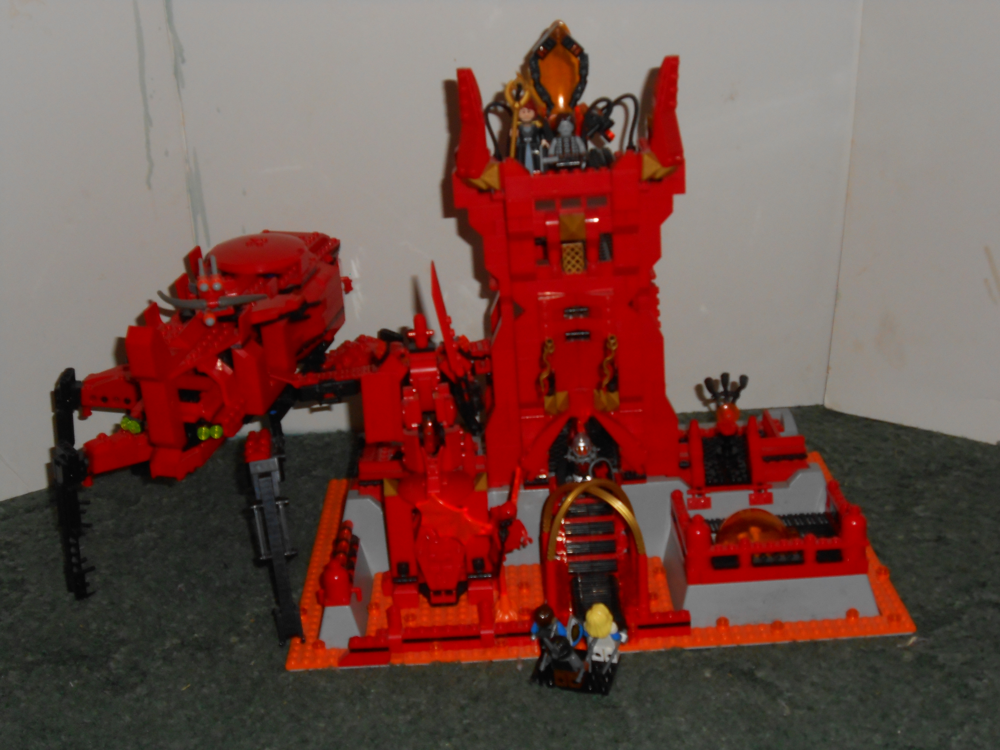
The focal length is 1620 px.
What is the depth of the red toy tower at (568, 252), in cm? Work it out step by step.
Edge pixels: (544, 33), (544, 473)
Actual size ≈ 29.6 cm
Apparent size = 473 - 33 = 440 px
Distance from the camera = focal length × actual size / apparent size = 1620 × 29.6 / 440 = 109.0 cm
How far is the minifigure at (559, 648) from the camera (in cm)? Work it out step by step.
Edge pixels: (547, 604), (547, 686)
Actual size ≈ 4.8 cm
Apparent size = 686 - 604 = 82 px
Distance from the camera = focal length × actual size / apparent size = 1620 × 4.8 / 82 = 94.8 cm
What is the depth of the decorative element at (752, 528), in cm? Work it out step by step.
Edge pixels: (715, 537), (798, 534)
Actual size ≈ 5.3 cm
Apparent size = √((798 - 715)² + (537 - 534)²) = 83 px
Distance from the camera = focal length × actual size / apparent size = 1620 × 5.3 / 83 = 103.4 cm
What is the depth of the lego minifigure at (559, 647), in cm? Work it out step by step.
Edge pixels: (549, 605), (548, 686)
Actual size ≈ 4.8 cm
Apparent size = √((549 - 548)² + (686 - 605)²) = 81 px
Distance from the camera = focal length × actual size / apparent size = 1620 × 4.8 / 81 = 96.0 cm
